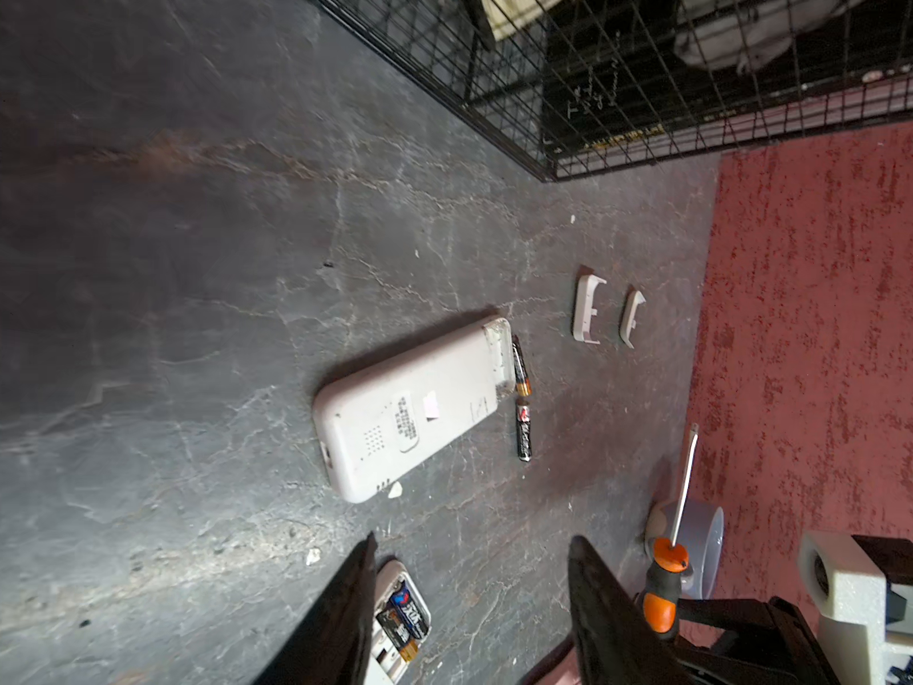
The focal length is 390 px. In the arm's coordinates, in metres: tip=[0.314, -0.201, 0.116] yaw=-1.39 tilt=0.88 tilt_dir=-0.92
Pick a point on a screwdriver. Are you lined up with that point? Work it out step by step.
Screwdriver: at (668, 552)
Spot straight below the gripper: (286, 448)
Gap right in the picture ~ 0.162 m
Gap up in the picture ~ -0.075 m
Picture right, in the arm's axes = (cos(yaw), sin(yaw)) = (cos(-1.39), sin(-1.39)) = (0.180, -0.984)
Picture up, in the arm's axes = (-sin(yaw), cos(yaw)) = (0.984, 0.180)
Move = gap right * picture right + gap up * picture up = 0.162 * (0.180, -0.984) + (-0.075) * (0.984, 0.180) = (-0.045, -0.173) m
New position = tip + move = (0.314, -0.201) + (-0.045, -0.173) = (0.269, -0.374) m
Length of the move = sqrt((-0.045)**2 + (-0.173)**2) = 0.179 m
Lined up (within 0.02 m)? 0.179 >= 0.02, so no
